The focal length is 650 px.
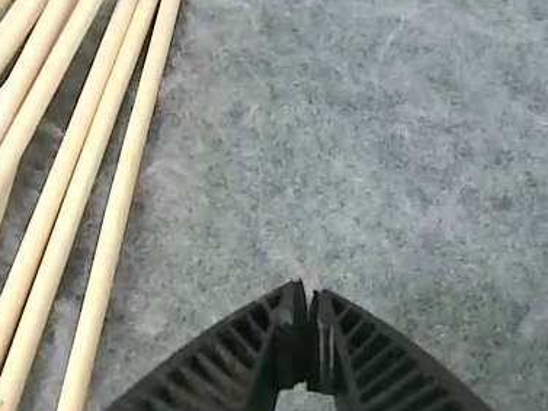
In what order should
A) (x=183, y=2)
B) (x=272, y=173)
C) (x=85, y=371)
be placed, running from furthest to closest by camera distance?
(x=183, y=2) → (x=272, y=173) → (x=85, y=371)

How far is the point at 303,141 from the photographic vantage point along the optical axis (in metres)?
0.196

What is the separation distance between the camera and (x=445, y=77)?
20.3 centimetres

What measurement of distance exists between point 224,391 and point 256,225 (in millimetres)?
89

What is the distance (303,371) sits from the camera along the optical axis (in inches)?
4.80

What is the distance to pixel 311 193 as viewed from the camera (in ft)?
0.622

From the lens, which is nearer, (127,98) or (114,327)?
(114,327)

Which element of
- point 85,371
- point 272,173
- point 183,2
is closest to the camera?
point 85,371

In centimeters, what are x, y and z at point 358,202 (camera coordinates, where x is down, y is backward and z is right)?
(-0.1, -18.8, 2.4)

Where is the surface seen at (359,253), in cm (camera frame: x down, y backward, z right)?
(1.3, -18.2, 2.4)

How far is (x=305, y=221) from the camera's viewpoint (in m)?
0.186

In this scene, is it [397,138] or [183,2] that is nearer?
[397,138]

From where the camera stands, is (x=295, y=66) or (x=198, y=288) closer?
(x=198, y=288)

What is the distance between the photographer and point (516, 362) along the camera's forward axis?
166 mm

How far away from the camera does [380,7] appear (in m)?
0.215

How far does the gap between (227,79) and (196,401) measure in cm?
12.8

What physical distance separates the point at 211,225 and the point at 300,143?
36 mm

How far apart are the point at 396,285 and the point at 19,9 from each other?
0.474 feet

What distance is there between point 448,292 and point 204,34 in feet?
0.366

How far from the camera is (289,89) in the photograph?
203 mm

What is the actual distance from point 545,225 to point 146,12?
5.50 inches

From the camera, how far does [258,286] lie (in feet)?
0.589

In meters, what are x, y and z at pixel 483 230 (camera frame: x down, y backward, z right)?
(0.007, -0.182, 0.060)
